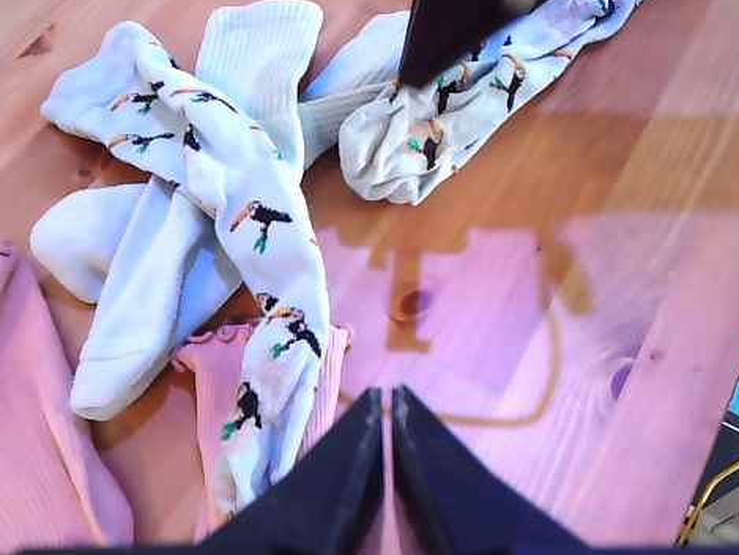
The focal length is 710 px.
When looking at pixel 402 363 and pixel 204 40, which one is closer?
pixel 402 363

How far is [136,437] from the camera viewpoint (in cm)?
31.2

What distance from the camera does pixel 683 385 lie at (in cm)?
32.0

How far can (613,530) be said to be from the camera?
0.29 meters

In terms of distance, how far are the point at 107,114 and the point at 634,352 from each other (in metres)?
0.28

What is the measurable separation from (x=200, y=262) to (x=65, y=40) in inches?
7.42

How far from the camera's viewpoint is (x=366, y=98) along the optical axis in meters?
0.36

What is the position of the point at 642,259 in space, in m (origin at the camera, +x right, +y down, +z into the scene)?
(0.132, -0.009, 0.347)

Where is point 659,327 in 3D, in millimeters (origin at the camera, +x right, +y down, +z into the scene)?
(134, 23, 332)

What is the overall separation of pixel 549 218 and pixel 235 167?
158mm

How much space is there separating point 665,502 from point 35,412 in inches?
10.58

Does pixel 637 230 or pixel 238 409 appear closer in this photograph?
pixel 238 409

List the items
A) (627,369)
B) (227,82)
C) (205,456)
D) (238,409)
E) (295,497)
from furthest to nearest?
(227,82) > (627,369) > (205,456) > (238,409) > (295,497)

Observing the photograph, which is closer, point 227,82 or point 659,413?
point 659,413

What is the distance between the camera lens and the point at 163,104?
34.4cm

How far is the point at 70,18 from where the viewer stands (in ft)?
1.36

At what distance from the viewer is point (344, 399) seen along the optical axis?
1.045ft

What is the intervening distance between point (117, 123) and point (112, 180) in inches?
1.25

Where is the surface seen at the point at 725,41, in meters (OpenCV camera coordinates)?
(0.202, -0.134, 0.404)

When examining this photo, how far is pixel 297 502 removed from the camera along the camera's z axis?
0.09 meters

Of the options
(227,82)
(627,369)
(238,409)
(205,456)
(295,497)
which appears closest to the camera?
(295,497)

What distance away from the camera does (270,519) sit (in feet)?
0.28

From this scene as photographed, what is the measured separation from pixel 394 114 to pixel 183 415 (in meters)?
0.17
